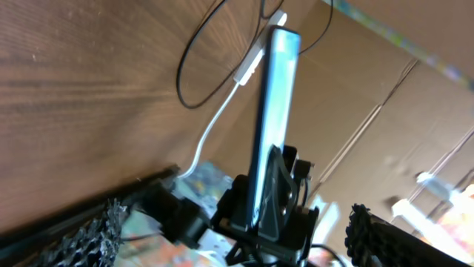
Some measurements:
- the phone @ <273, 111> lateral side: right
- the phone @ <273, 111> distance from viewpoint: 17.3 centimetres
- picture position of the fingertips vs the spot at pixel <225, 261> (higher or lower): higher
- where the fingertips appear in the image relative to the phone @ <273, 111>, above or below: below
